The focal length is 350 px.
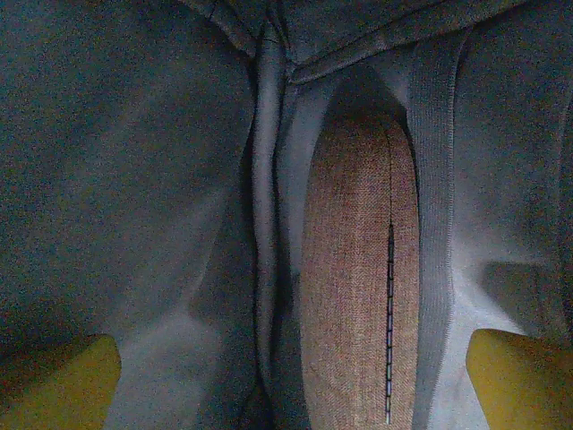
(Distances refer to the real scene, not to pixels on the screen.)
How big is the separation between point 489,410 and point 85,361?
9.7 cm

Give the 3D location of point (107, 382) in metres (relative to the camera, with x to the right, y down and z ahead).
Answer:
(-0.047, 0.043, 0.089)

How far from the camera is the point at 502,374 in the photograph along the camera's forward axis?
8.0 centimetres

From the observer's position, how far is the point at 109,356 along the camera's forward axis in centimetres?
9.0

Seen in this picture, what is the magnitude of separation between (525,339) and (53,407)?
10.5 centimetres

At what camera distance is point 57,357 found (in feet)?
0.25

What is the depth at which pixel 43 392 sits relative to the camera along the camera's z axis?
0.07 meters

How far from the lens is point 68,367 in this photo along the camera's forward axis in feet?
0.24

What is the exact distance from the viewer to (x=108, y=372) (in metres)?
0.09

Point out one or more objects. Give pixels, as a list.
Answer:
- tan roll [358,269]

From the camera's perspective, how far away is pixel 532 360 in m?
0.07

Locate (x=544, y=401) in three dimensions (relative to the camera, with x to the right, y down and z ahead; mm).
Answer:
(50, 36, 67)

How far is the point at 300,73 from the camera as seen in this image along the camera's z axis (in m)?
0.17
